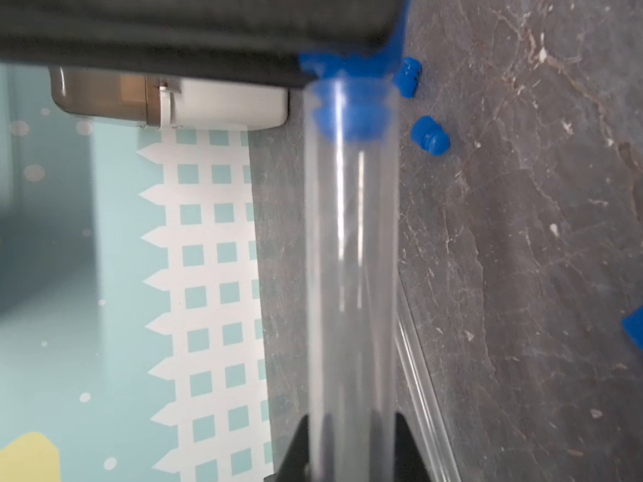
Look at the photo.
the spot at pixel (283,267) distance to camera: 479 mm.
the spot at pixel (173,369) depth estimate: 579 mm.
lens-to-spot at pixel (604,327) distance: 138 mm.
